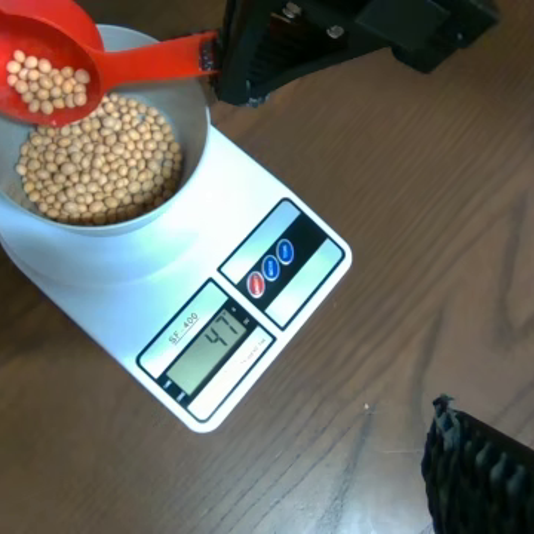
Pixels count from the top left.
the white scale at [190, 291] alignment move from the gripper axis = Left by 0.007 m, then down by 0.069 m.
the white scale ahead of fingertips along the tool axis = 0.184 m.
